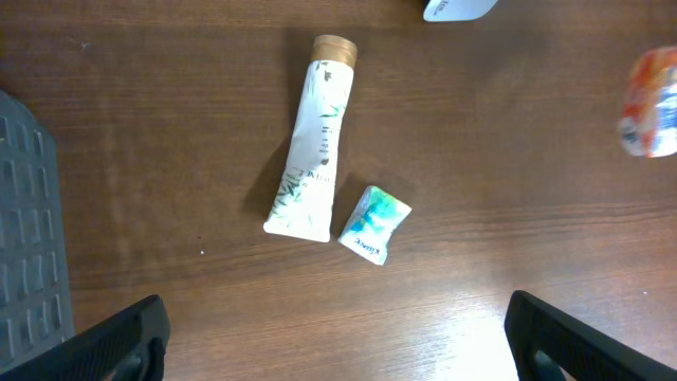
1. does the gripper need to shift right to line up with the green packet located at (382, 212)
yes
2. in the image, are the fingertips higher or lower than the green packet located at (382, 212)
lower
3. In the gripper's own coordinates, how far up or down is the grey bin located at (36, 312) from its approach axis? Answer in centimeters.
12.8 cm down
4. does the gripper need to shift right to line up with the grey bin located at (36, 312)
no
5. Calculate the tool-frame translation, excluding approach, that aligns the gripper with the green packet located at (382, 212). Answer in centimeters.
4.5 cm to the right and 10.7 cm down
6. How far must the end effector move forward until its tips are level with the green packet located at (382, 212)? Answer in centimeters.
about 24.5 cm
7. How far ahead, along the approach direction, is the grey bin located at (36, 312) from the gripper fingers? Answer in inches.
about 4.9 in
